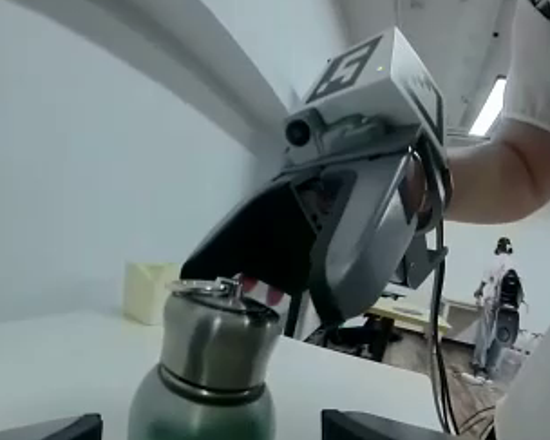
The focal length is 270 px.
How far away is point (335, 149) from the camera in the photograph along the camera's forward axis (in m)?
0.174

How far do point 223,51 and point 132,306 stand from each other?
0.741 meters

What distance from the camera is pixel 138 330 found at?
0.391m

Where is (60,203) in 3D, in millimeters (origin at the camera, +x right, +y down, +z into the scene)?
(-417, -51, 442)

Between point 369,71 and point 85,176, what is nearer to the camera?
point 369,71

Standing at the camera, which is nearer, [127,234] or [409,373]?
[409,373]

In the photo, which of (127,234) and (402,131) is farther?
(127,234)

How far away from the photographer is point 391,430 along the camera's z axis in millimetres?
58

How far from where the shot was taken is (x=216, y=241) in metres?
0.169

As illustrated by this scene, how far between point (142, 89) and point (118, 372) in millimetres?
652

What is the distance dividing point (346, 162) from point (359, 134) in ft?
0.064

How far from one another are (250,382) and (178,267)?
49.7 cm

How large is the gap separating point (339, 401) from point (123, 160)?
0.647 meters

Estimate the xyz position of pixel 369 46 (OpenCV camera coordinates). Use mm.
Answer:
(67, -118, 178)

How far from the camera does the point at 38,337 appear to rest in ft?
0.851

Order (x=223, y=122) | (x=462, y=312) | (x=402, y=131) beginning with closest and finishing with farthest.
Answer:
(x=402, y=131) → (x=223, y=122) → (x=462, y=312)

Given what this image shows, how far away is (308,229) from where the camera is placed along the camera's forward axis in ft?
0.629

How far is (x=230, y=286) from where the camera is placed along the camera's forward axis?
0.357ft

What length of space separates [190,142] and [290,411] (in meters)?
0.768

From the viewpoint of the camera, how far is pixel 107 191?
548mm

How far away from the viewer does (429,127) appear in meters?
0.147

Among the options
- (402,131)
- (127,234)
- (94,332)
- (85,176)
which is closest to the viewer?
(402,131)

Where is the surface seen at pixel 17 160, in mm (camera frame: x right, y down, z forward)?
(-442, -132, 357)
